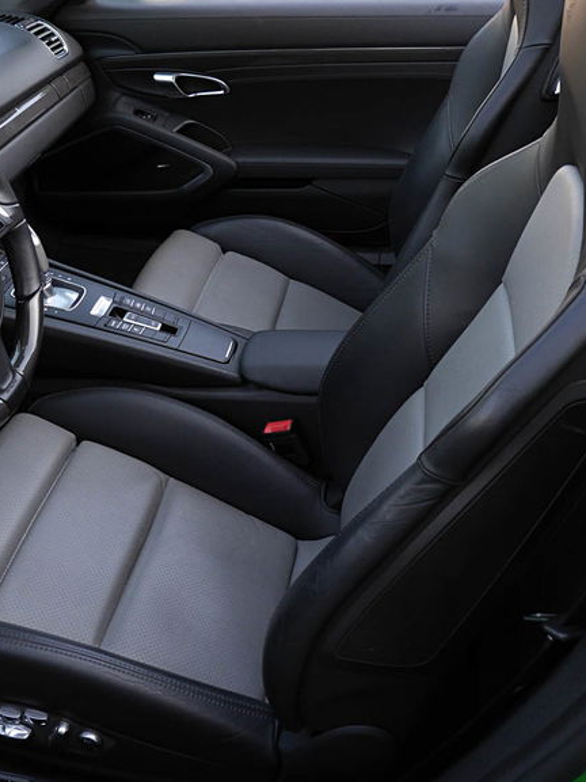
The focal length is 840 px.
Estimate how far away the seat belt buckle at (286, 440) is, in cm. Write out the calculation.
Opposite edges: (281, 419), (303, 468)
True size: about 8.2 cm
Apparent size = sqrt((303 - 281)^2 + (468 - 419)^2) = 54 px
Distance from the camera = focal length * true size / apparent size = 840 * 8.2 / 54 = 127.6 cm
